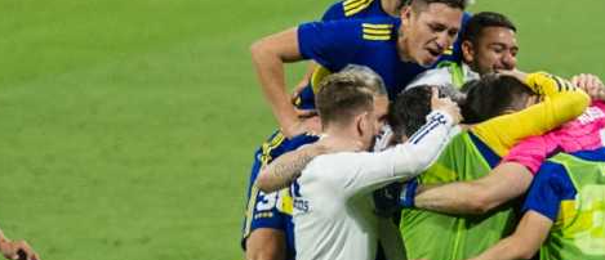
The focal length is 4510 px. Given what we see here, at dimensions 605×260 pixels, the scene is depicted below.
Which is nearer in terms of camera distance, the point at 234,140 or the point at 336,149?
the point at 336,149

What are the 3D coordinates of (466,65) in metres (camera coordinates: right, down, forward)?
(0.67, -0.27, 18.51)

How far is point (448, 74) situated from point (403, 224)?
5.33 ft

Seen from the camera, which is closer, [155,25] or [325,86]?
[325,86]

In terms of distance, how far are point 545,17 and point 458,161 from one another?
31109mm

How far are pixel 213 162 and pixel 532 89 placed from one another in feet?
56.6

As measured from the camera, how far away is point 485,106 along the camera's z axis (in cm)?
1690

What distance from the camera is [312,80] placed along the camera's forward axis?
19164 millimetres

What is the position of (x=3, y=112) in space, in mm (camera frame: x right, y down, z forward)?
(-2532, -147, 38223)

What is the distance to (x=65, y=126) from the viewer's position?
121 ft

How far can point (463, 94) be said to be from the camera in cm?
1726

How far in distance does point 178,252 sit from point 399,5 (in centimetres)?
945

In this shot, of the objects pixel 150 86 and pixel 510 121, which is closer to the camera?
pixel 510 121

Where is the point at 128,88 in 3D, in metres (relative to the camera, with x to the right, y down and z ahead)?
(-1.55, -0.37, 40.11)

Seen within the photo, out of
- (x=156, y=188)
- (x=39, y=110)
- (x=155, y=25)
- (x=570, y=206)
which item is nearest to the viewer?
(x=570, y=206)

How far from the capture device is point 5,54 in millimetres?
44084

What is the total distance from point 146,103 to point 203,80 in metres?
2.33

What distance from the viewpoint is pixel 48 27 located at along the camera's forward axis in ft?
154

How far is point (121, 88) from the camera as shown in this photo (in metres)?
40.1

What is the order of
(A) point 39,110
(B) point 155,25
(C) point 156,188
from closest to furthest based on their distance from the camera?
(C) point 156,188, (A) point 39,110, (B) point 155,25

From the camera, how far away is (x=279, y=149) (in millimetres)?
18679

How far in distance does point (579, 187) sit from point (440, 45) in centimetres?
181

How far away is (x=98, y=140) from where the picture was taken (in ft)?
117
